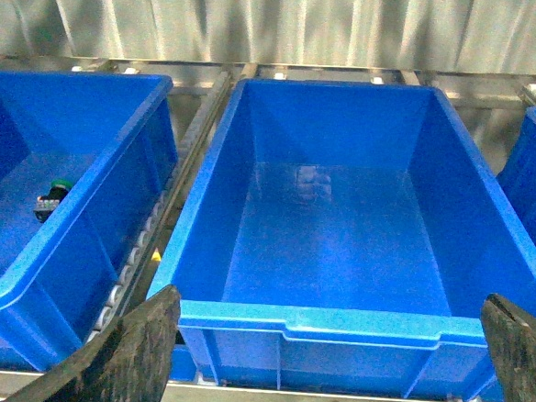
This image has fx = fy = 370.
In the left-right direction, the box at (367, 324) is displaced from the claw by 5.0cm to the right.
